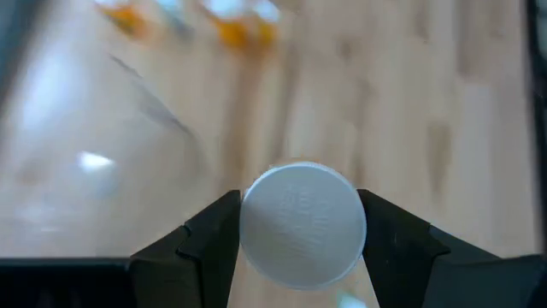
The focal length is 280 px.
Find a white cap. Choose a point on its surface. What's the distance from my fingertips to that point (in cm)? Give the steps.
Where the fingertips would meet: pixel (300, 204), depth: about 11.0 cm
White cap: pixel (302, 222), depth: about 9.9 cm
Ahead = object depth - fingertip depth = 9.9 - 11.0 = -1.1 cm
Right of the fingertips: about 0.0 cm
Down from the fingertips: about 0.5 cm
Distance = sqrt(ahead^2 + right^2 + down^2) = sqrt((-1.1)^2 + 0.0^2 + 0.5^2) = 1.2 cm
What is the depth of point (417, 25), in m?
0.412
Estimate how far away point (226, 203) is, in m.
0.090
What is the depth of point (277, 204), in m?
0.100
